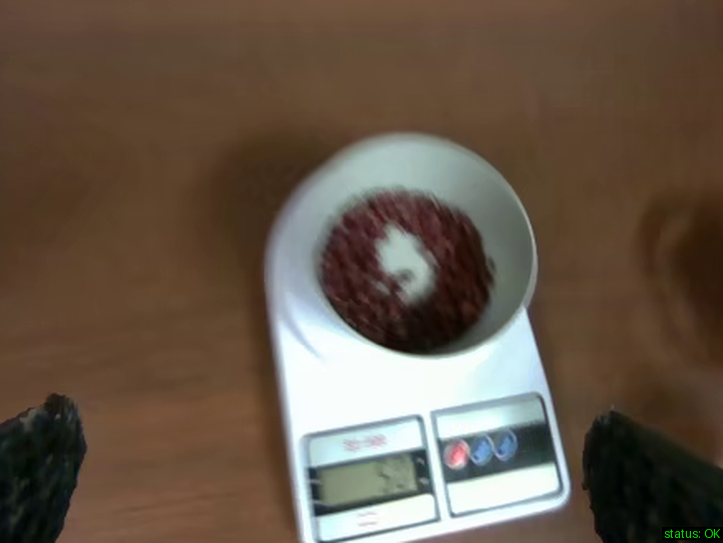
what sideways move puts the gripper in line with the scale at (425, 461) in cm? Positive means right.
+4.5
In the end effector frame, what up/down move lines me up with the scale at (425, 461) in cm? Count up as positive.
-16.1
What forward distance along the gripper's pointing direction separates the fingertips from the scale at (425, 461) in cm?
14.0
